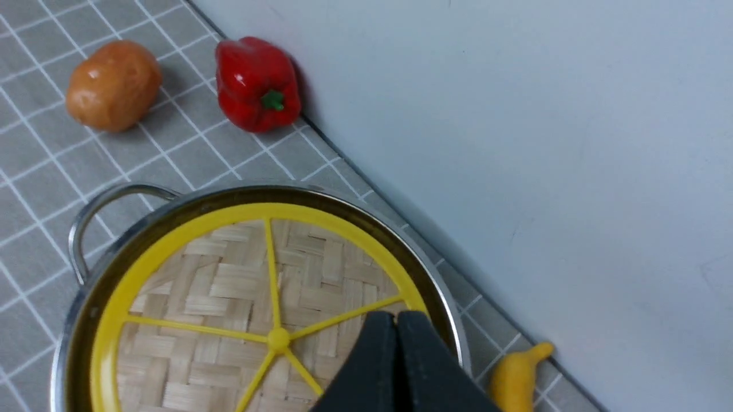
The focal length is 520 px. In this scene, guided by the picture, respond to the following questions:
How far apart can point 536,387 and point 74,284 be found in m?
0.40

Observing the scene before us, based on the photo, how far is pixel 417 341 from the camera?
9.9cm

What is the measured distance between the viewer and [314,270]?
364mm

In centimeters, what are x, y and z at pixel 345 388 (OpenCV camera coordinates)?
(-0.5, 2.8, 8.3)

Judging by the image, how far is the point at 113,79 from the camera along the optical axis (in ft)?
1.49

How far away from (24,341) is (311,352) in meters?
0.24

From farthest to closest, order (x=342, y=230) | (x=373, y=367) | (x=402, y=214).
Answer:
(x=402, y=214)
(x=342, y=230)
(x=373, y=367)

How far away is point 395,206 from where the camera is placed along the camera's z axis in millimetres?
506

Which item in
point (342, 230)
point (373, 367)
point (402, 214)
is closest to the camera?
point (373, 367)

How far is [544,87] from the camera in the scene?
28.9 centimetres

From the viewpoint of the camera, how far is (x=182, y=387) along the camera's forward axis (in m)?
0.30

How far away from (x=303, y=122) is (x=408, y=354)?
471 millimetres

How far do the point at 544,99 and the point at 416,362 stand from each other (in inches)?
9.36

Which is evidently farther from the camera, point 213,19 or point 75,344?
point 213,19

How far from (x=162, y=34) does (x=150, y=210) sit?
0.21 meters

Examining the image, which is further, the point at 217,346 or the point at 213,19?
the point at 213,19

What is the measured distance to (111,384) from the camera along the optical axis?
301mm

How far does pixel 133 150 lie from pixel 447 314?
13.05 inches

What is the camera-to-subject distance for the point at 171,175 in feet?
1.60

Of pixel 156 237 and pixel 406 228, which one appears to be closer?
pixel 156 237

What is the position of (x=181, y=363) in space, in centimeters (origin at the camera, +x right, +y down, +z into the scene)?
(-11.6, 8.8, 31.1)

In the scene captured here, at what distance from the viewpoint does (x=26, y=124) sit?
484 millimetres

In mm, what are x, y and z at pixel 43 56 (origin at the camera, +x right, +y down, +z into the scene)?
(-334, -159, 521)
